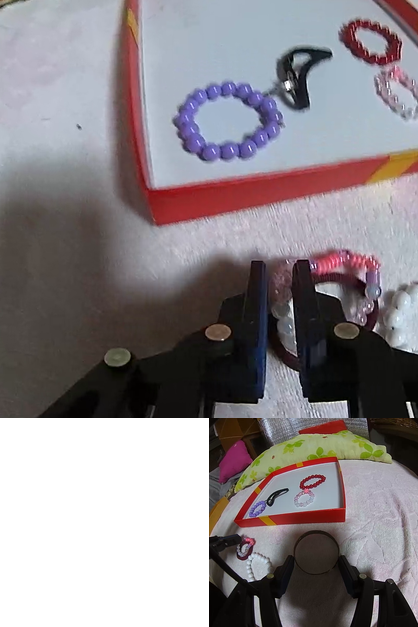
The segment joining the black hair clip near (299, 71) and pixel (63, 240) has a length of 176 millimeters.
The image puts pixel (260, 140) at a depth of 165 millimeters.
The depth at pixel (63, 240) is 150 millimeters.
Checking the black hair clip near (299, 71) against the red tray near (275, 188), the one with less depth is the red tray.
